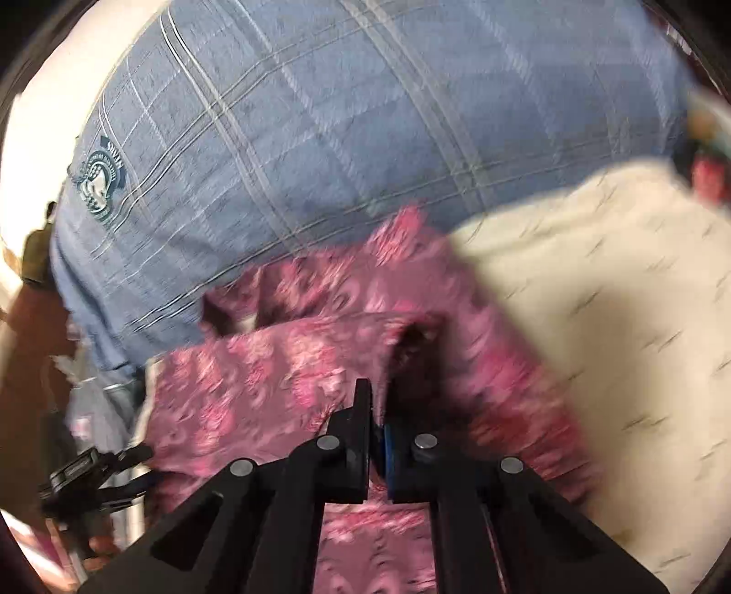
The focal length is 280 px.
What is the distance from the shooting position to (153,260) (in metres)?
0.278

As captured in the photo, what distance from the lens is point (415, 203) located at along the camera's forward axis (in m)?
0.214

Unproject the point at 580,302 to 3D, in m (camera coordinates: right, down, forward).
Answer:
(0.118, -0.004, 0.124)

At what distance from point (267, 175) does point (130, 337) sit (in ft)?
1.425

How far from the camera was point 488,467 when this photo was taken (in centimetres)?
6.8

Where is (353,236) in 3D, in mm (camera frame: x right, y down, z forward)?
(-14, -64, 239)

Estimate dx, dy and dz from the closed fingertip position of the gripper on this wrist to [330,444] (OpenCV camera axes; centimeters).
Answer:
(-1.3, 0.5, -5.1)

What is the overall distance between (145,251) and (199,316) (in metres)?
0.118

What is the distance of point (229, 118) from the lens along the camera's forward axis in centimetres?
18.2

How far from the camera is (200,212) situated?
0.779 ft

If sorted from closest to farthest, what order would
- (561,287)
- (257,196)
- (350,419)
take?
(350,419)
(561,287)
(257,196)

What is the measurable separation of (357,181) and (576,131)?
19.8 cm

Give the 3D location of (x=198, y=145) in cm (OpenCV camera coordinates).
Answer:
(-16.3, -15.8, 19.7)

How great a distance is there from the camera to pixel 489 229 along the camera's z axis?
18.7 cm

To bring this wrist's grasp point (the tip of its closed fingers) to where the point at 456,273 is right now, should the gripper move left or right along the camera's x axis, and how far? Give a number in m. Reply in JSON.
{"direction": "right", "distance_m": 0.050}

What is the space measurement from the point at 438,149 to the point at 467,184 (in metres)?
0.036

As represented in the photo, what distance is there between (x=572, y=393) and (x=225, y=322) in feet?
1.030

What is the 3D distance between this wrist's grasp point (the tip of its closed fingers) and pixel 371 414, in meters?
0.030

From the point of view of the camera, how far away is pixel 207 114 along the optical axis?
17.9 cm

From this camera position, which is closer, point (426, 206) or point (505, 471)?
point (505, 471)

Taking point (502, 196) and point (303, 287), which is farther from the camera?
point (303, 287)

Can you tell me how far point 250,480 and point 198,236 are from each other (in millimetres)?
274

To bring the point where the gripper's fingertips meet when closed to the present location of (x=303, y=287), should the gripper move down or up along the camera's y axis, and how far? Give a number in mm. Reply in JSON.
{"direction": "up", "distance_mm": 56}

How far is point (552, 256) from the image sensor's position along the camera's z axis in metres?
0.149

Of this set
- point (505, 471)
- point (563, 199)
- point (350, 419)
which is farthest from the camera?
point (563, 199)

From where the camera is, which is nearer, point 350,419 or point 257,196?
point 350,419

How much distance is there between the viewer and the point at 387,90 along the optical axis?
16.0cm
